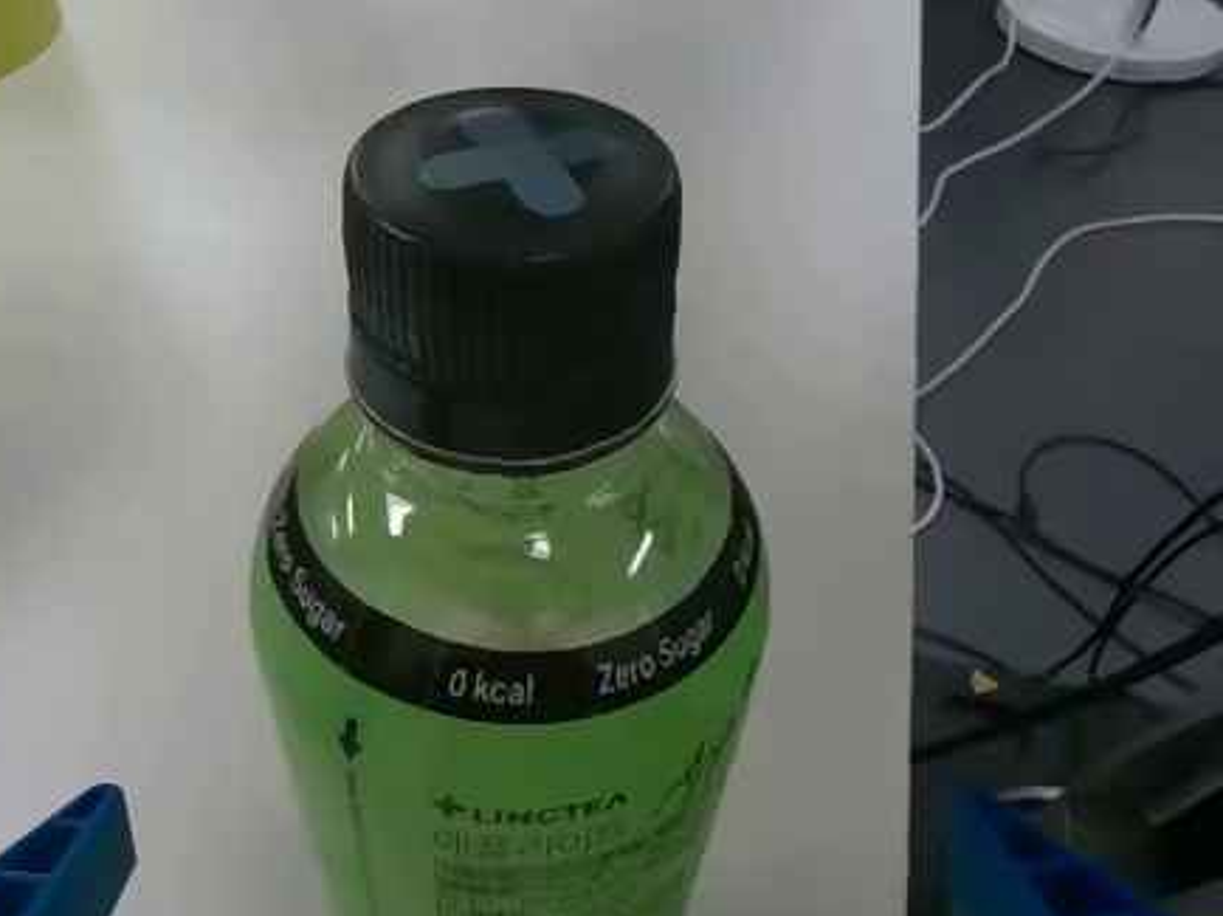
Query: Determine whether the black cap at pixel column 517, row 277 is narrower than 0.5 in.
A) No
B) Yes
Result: A) No
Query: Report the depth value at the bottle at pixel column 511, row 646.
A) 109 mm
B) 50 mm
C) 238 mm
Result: A) 109 mm
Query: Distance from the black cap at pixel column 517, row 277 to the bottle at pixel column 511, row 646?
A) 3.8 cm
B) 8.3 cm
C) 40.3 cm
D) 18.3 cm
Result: A) 3.8 cm
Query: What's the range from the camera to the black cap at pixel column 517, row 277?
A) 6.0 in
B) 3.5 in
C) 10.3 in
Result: B) 3.5 in
